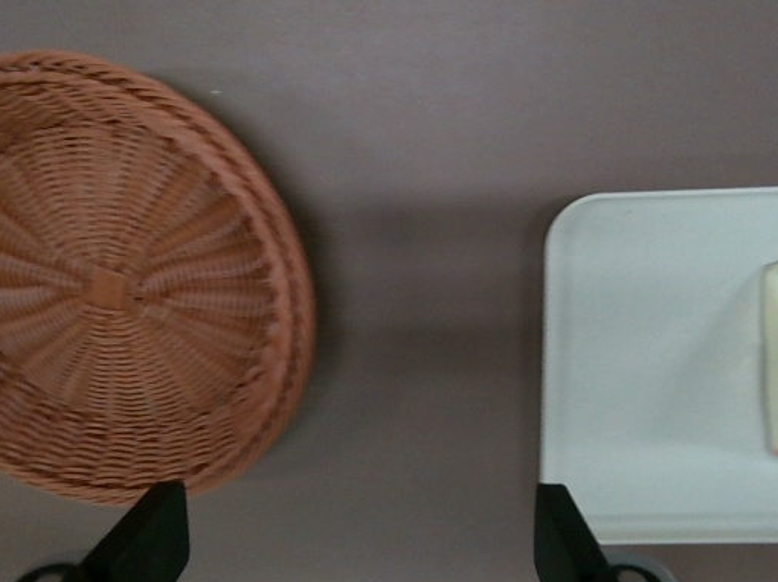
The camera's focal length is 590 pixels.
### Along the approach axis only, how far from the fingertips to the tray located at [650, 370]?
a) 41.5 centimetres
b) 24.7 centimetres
b

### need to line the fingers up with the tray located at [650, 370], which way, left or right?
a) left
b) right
b

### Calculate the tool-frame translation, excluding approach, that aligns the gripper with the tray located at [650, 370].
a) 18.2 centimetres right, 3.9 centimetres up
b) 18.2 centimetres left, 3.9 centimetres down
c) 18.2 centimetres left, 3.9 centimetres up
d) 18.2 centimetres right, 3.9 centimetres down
d

